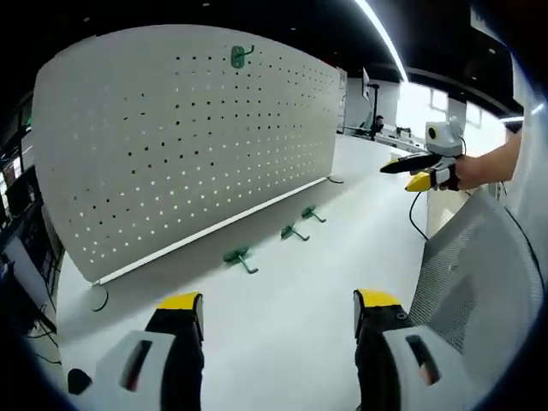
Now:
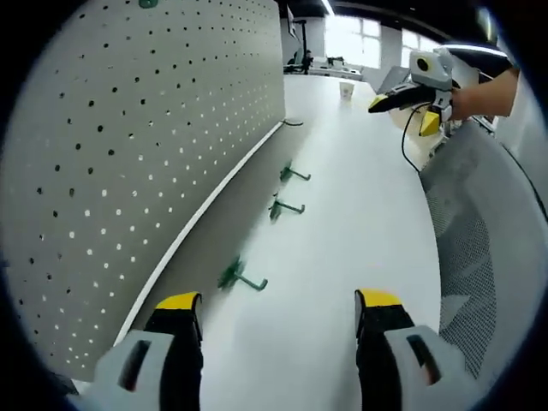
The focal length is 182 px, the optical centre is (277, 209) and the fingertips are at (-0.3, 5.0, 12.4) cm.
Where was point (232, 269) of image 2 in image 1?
[239, 253]
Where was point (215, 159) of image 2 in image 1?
[250, 190]
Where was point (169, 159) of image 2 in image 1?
[216, 177]
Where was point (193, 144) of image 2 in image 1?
[238, 173]
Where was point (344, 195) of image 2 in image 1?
[346, 240]
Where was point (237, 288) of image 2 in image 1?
[236, 267]
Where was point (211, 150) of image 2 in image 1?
[249, 182]
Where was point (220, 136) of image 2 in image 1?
[259, 174]
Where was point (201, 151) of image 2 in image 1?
[241, 180]
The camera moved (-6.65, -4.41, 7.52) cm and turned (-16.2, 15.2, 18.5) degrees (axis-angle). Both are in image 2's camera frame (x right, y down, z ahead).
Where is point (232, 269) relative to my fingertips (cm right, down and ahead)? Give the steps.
Match in image 1: (239, 253)
Lens distortion: small
With the camera's turn undone = (239, 253) rotated by (16.2, -15.2, -18.5) degrees = (196, 221)
Parallax in y = 221 - 269 = -48 px
Pixels from centre = 221 - 209 = 12 px
Depth = (focal length · move down - pixels from centre · move ahead) / parallax = (182 · (-4.41) - 12 · 7.52) / (-48) = (-802.62 - 90.24) / (-48) = -892.86 / (-48) = 18.6 cm
Right of the camera ≈ -4.8 cm
Down from the camera ≈ 6.6 cm
From the fingertips = (right, down, depth) - fingertips = (-4.8, 6.6, 18.6) - (-0.3, 5.0, 12.4) = (-4.5, 1.6, 6.2) cm
Is that point where the fingertips would close? no
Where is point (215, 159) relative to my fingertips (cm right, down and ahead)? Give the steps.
Match in image 1: (250, 190)
Lens distortion: too large to triangulate
Depth ≈ 25.7 cm
Right of the camera ≈ -9.4 cm
Down from the camera ≈ -7.6 cm
From the fingertips = (right, down, depth) - fingertips = (-9.4, -7.6, 25.7) - (-0.3, 5.0, 12.4) = (-9.1, -12.6, 13.3) cm
Is that point where the fingertips would close? no
